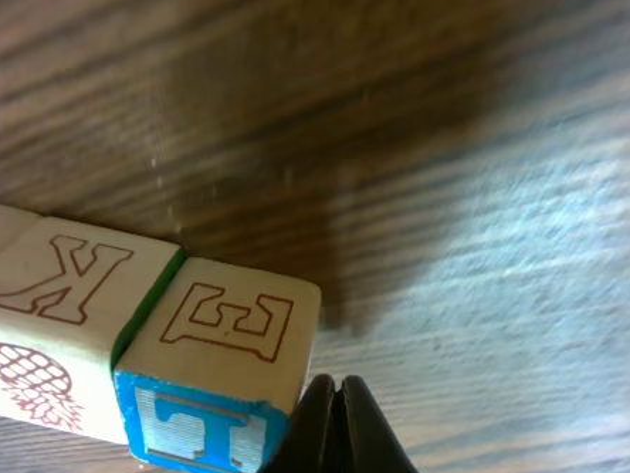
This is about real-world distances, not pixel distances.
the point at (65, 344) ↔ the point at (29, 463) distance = 5.2 inches.
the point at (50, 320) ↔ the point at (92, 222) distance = 1.0 inches.
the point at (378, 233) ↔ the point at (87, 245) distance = 2.2 inches.
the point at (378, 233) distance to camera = 3.3 inches.
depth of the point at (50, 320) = 3.1 inches.
